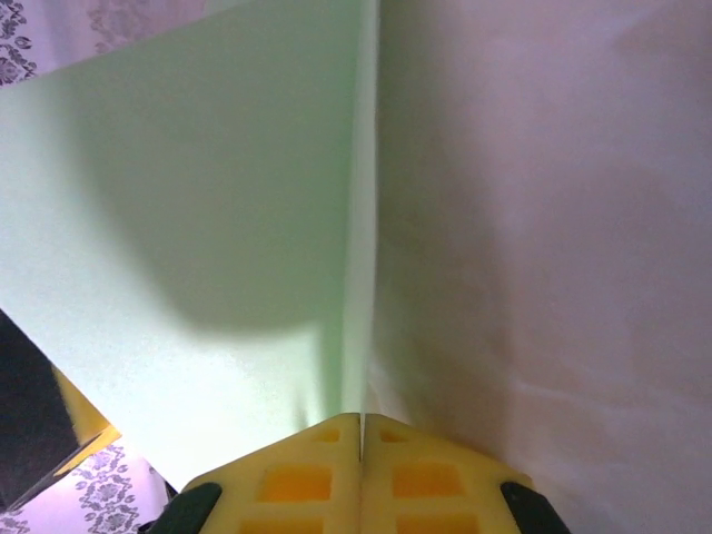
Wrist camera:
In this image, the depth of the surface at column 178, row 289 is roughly 11.8 centimeters.
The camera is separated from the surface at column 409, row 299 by 8.4 centimeters.
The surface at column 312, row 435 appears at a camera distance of 7.9 centimeters.
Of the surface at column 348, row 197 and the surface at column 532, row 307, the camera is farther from the surface at column 348, row 197.
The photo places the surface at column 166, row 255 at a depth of 11.6 centimeters.
